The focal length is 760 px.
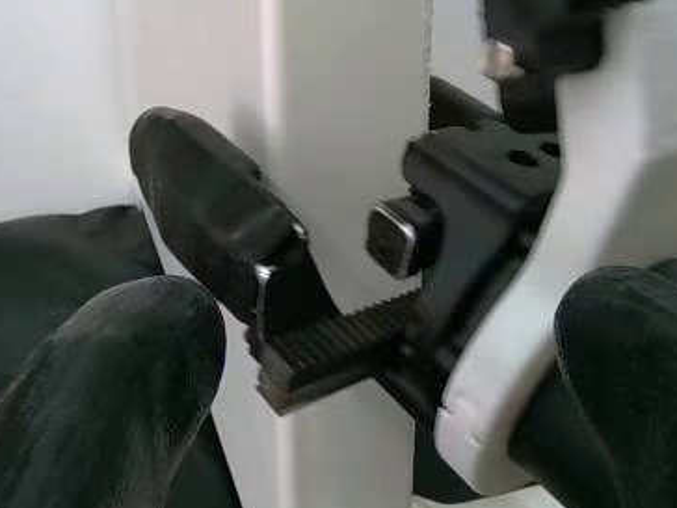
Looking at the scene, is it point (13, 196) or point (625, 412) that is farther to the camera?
point (13, 196)

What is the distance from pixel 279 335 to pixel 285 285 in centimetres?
1.0

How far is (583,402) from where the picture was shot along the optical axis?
96 millimetres

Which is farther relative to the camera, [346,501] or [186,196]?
[346,501]

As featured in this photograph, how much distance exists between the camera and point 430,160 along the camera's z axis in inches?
5.86

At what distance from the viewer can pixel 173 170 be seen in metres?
0.169

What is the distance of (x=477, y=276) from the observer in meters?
0.137

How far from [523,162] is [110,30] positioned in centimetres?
56.8

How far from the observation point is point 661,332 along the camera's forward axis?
0.081m

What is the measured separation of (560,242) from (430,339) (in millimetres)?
35

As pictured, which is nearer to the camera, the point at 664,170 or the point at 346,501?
the point at 664,170

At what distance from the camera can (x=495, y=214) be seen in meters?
0.132

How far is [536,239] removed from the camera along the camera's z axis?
0.423 feet

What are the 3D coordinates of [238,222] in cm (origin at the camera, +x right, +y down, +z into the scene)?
(-1.9, -0.6, 14.7)

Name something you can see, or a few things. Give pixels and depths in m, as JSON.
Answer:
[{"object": "panel", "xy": [343, 88], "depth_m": 0.176}]

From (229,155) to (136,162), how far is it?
0.121 feet

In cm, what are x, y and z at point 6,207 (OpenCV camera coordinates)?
(-28.4, -3.9, 64.3)

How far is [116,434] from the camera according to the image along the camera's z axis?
6.7cm
